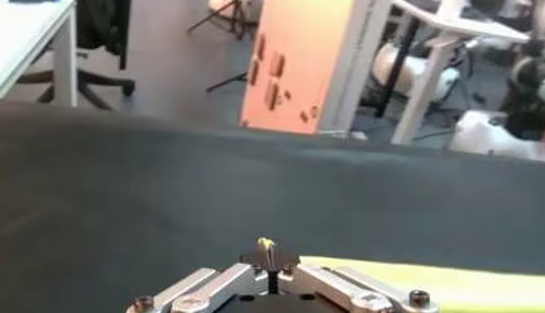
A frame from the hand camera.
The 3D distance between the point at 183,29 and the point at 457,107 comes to 2.17 m.
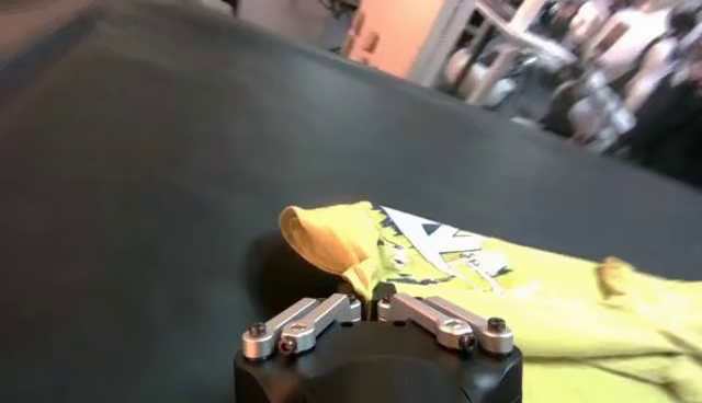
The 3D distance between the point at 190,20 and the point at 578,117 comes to 2.22 m.
